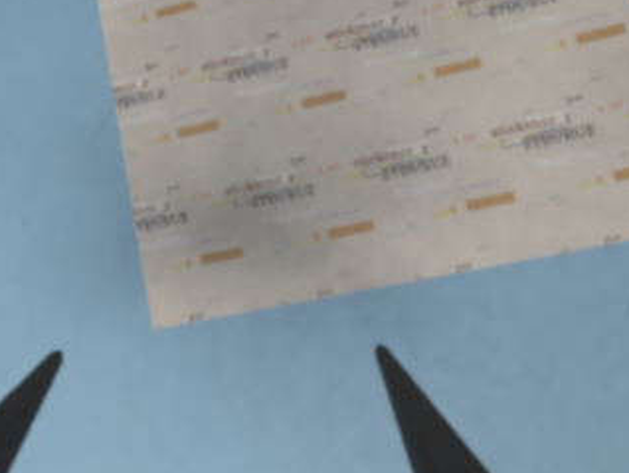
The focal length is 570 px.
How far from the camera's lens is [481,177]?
221 mm

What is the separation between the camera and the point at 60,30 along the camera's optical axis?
23.7 cm

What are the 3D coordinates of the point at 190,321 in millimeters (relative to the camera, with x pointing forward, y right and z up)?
(232, -50, -34)

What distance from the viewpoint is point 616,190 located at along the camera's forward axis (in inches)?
8.53

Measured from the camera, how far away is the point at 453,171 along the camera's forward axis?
222 millimetres

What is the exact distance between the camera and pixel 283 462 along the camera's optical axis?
229 mm

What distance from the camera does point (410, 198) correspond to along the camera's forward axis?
0.224 metres

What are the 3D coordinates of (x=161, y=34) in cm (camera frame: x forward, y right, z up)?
(23.2, -6.6, 8.6)

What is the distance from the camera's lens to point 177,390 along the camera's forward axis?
0.233 m

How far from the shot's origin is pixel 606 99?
0.710 feet

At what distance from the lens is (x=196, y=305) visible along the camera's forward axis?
0.761 ft
